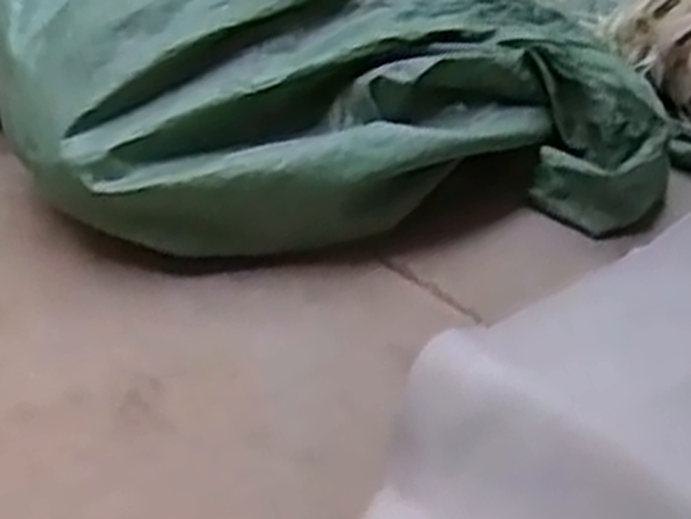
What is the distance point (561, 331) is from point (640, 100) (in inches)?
13.52

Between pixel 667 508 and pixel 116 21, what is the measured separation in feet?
2.498

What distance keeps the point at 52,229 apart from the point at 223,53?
0.282 metres

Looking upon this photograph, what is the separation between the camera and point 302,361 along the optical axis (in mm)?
1210

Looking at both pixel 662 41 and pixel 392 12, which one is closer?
pixel 392 12

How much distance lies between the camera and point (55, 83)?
1274mm

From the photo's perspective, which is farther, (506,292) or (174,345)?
(506,292)

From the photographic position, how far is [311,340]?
48.62 inches

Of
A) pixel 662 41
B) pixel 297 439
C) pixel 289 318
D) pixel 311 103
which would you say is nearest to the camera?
pixel 297 439

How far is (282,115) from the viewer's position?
4.413 feet

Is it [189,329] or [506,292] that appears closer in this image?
[189,329]

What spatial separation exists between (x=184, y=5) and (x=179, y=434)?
51.7 centimetres

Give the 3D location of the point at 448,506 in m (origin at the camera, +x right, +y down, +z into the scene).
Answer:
(0.088, 0.211, 1.007)

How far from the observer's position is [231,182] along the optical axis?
1232 millimetres

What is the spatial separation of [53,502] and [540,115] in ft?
2.491

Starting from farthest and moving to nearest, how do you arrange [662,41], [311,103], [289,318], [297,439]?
1. [662,41]
2. [311,103]
3. [289,318]
4. [297,439]

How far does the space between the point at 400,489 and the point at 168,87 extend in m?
0.522

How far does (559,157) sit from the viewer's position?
1.477 meters

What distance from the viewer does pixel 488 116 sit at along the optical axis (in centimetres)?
141.7

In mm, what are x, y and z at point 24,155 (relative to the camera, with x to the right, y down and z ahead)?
(-342, -111, 1256)

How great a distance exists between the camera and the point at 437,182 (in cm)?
139.3

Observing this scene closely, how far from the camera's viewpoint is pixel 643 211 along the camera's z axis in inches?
56.97

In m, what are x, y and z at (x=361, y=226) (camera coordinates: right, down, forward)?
(0.018, -0.037, 1.308)
